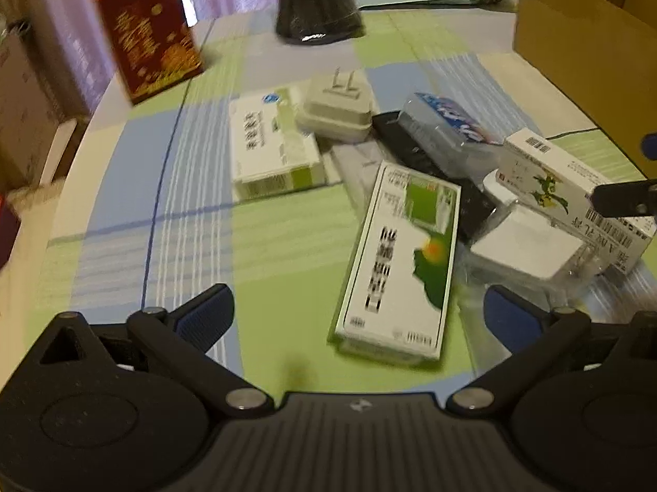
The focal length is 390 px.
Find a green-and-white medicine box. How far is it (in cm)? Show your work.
Pixel: (401, 262)
Opposite edges: (355, 254), (452, 273)
Size in pixels = √((452 − 355)² + (273 − 254)²) = 99 px
Actual size ≈ 5.5 cm
Distance = focal length × actual size ÷ size in pixels = 390 × 5.5 ÷ 99 = 21.7 cm
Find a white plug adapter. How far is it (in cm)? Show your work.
Pixel: (338, 106)
Opposite edges: (304, 93), (373, 114)
Size in pixels = √((373 − 304)² + (114 − 93)²) = 72 px
Actual size ≈ 6.1 cm
Distance = focal length × actual size ÷ size in pixels = 390 × 6.1 ÷ 72 = 33.0 cm
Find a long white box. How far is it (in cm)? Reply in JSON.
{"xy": [572, 184], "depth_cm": 22.4}
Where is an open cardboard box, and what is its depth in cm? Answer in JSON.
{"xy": [604, 54], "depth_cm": 30.6}
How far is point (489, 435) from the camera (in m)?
0.05
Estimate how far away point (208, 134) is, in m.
0.37
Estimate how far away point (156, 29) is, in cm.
38.1
